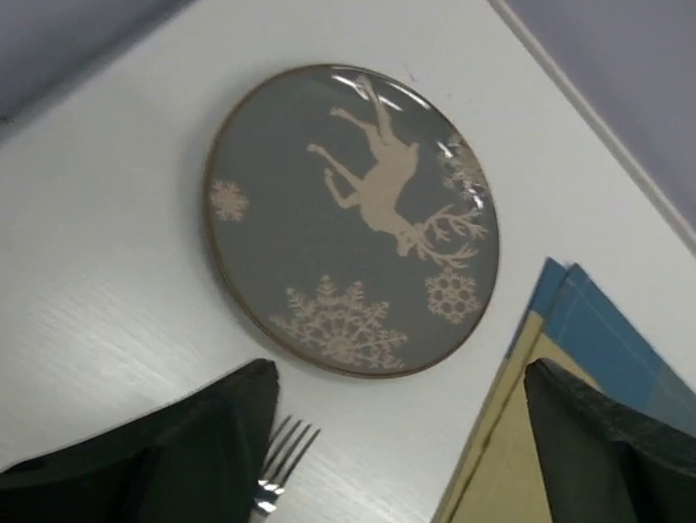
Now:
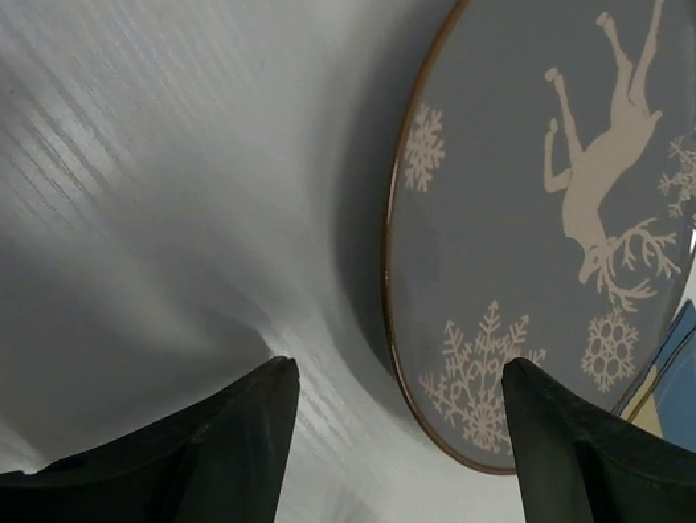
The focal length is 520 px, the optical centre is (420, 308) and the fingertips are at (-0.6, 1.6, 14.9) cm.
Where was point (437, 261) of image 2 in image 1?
[265, 256]
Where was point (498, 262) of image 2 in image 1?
[318, 253]
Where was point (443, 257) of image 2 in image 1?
[270, 254]
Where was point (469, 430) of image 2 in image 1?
[327, 351]
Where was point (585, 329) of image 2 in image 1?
[422, 285]
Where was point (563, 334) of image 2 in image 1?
[400, 290]
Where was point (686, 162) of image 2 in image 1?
[456, 165]
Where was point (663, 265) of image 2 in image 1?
[475, 231]
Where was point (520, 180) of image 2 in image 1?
[316, 205]
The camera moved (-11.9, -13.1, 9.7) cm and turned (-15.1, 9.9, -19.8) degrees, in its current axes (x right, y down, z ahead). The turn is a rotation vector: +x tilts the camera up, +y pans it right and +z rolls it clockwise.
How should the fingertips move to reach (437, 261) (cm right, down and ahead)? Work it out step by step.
In image 1: (265, 256)
Lens distortion: small
Corrected for the turn = (265, 256) rotated by (15.1, -9.9, 19.8) degrees = (202, 28)
Disparity in x = 202 − 437 = -235 px
Pixels from centre = 202 − 420 = -218 px
Depth = (focal length × move right − pixels from centre × move ahead) ÷ disparity = (520 × (-11.9) − (-218) × 9.7) ÷ (-235) = (-6188 − (-2114.6)) ÷ (-235) = -4073.4 ÷ (-235) = 17.3 cm
Right of the camera = (x − centre x) × depth ÷ focal length = (437 − 420) × 17.3 ÷ 520 = 0.6 cm
Down from the camera = (y − centre y) × depth ÷ focal length = (261 − 308) × 17.3 ÷ 520 = -1.6 cm
Offset = (right, down, depth) − fingertips = (0.6, -1.6, 17.3) − (-0.6, 1.6, 14.9) = (1.2, -3.2, 2.4) cm
Is that point where the fingertips would close? no
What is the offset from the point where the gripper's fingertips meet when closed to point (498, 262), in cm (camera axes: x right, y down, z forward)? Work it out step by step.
In image 1: (318, 253)
Lens distortion: small
Corrected for the turn = (318, 253) rotated by (15.1, -9.9, 19.8) degrees = (264, 50)
Disparity in x = 264 − 498 = -234 px
Pixels from centre = 264 − 420 = -156 px
Depth = (focal length × move right − pixels from centre × move ahead) ÷ disparity = (520 × (-11.9) − (-156) × 9.7) ÷ (-234) = (-6188 − (-1513.2)) ÷ (-234) = -4674.8 ÷ (-234) = 20.0 cm
Right of the camera = (x − centre x) × depth ÷ focal length = (498 − 420) × 20.0 ÷ 520 = 3.0 cm
Down from the camera = (y − centre y) × depth ÷ focal length = (262 − 308) × 20.0 ÷ 520 = -1.8 cm
Offset = (right, down, depth) − fingertips = (3.0, -1.8, 20.0) − (-0.6, 1.6, 14.9) = (3.6, -3.4, 5.1) cm
Is that point where the fingertips would close? no
